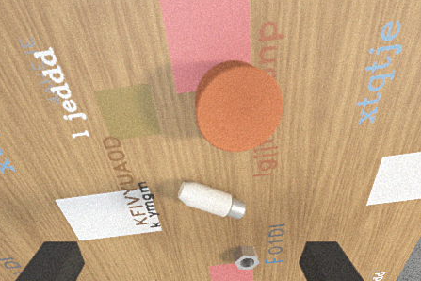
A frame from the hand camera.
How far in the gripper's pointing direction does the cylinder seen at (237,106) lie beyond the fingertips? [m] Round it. 0.04 m.
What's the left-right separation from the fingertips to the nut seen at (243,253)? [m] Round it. Right 0.04 m.
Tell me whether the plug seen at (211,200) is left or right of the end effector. Right.
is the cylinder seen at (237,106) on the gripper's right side Yes.
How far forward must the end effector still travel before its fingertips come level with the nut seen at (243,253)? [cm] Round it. 6 cm.
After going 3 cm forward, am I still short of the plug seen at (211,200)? Yes.
